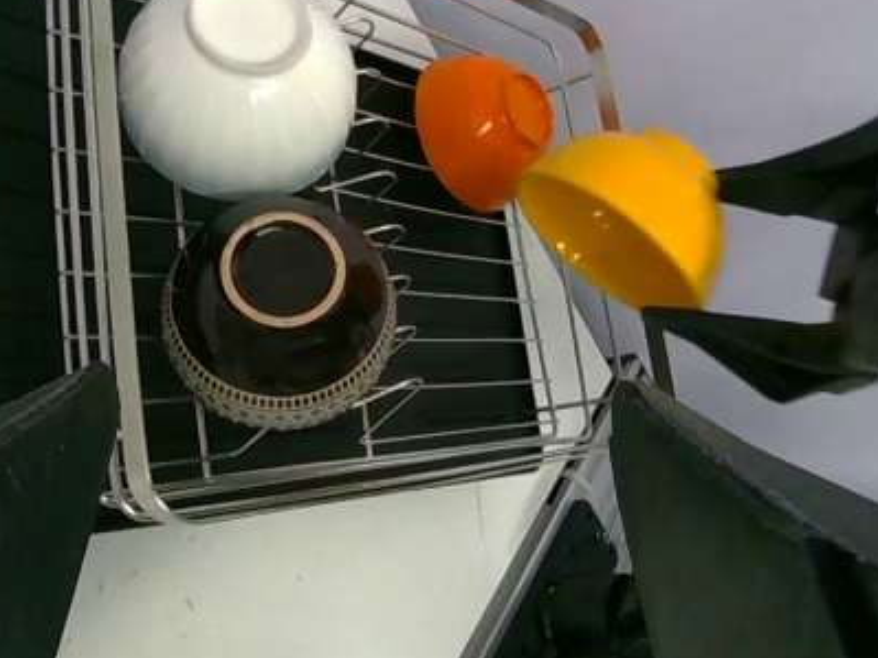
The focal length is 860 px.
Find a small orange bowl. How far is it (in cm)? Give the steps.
Location: (483, 111)
Edge pixels: (440, 179), (514, 66)
Size in pixels = sqrt((514 - 440)^2 + (179 - 66)^2) = 135 px
Physical size: about 9.4 cm
Depth = focal length * physical size / size in pixels = 860 * 9.4 / 135 = 59.9 cm
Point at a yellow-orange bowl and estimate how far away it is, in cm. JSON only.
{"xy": [621, 203], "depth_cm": 38.0}
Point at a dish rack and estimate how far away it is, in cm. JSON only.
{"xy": [494, 386], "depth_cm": 60.0}
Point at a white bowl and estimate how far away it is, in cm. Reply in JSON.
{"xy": [234, 64], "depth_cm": 37.3}
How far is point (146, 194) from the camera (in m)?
0.443
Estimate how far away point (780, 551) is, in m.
0.083
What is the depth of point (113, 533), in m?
0.430
